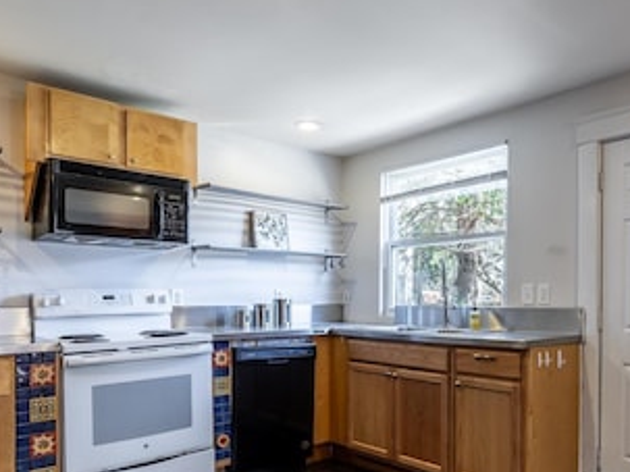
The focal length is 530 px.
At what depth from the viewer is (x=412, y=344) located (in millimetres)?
2990

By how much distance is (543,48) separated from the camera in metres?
2.54

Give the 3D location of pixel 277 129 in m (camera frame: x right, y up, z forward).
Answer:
(-0.23, 0.72, 3.97)

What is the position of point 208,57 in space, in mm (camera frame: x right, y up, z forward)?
(-492, 860, 2887)

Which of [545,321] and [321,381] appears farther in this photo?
[321,381]

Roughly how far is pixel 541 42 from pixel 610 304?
138 centimetres

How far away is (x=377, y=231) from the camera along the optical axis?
4.21 meters

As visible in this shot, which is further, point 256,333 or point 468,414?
point 256,333

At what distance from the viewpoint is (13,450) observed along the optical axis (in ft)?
8.30

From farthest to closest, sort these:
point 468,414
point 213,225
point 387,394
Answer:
point 213,225 → point 387,394 → point 468,414

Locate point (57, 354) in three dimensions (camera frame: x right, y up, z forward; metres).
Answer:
(-1.21, -0.59, 2.72)

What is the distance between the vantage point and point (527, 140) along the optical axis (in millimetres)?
3193

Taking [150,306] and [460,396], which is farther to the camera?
[150,306]

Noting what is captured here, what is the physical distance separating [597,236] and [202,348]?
229 cm

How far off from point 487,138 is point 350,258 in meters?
1.54

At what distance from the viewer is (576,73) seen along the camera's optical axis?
2.78 meters

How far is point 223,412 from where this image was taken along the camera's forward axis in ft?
10.3

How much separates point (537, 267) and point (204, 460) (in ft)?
7.30

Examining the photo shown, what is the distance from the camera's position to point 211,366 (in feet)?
10.2

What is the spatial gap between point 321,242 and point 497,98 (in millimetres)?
1823

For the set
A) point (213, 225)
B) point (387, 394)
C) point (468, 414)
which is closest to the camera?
point (468, 414)

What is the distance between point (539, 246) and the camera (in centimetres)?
304

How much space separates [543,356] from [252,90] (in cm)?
219
